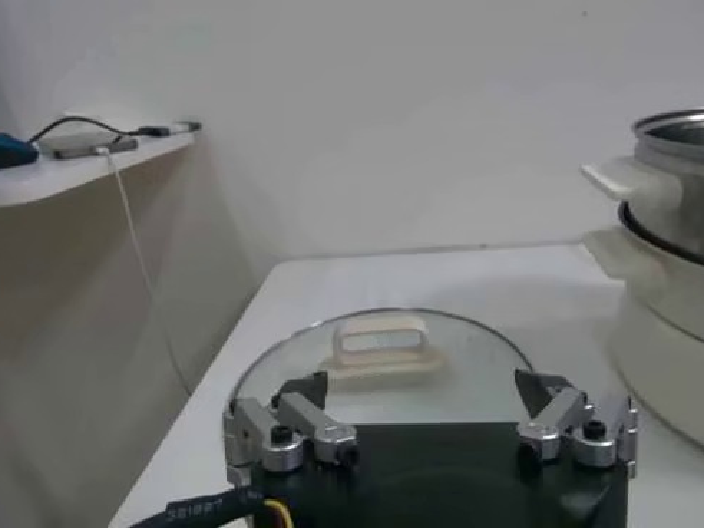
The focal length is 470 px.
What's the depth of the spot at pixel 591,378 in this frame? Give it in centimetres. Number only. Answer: 41.9
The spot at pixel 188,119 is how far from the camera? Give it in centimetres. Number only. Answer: 72.2
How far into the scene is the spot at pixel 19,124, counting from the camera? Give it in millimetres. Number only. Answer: 756
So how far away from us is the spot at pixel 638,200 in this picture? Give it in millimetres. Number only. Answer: 300
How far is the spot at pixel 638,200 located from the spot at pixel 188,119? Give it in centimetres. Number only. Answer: 62.8
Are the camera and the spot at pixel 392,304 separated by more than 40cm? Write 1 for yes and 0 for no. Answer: 1
